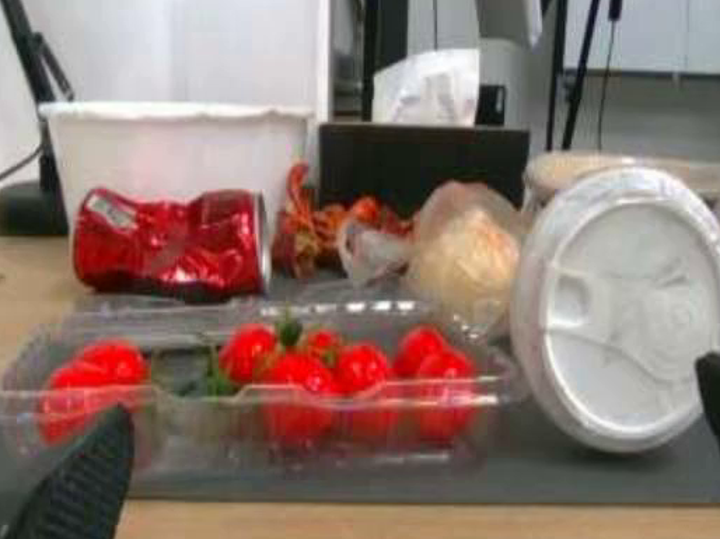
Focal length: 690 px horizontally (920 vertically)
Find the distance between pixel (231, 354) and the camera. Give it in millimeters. about 281mm
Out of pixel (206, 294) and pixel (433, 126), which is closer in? pixel (206, 294)
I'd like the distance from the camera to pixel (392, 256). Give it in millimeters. about 420mm
